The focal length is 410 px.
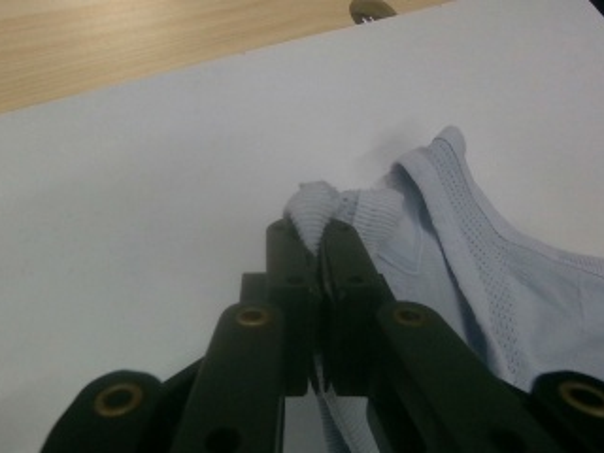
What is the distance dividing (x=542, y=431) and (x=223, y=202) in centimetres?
18.9

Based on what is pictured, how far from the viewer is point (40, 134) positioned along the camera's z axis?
200 millimetres

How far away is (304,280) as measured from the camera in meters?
0.084

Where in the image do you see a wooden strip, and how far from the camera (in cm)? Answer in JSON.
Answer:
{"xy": [55, 57], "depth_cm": 23.9}

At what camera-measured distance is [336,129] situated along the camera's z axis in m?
0.269

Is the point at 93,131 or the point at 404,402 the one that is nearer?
the point at 404,402

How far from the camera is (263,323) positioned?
7.1 cm

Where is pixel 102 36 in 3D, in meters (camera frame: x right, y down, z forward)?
(-0.131, -0.125, 0.257)

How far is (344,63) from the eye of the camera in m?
0.295

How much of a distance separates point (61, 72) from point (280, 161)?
145 mm

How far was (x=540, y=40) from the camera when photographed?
39.2 centimetres

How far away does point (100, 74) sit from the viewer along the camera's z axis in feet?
0.809

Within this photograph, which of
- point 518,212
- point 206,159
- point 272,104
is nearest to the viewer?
point 206,159

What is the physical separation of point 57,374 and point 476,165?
28.5 cm

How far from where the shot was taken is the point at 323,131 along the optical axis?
10.41 inches

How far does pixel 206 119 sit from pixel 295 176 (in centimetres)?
6.2

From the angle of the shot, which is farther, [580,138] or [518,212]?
[580,138]

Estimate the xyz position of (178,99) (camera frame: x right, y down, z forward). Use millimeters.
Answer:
(-73, -75, 236)
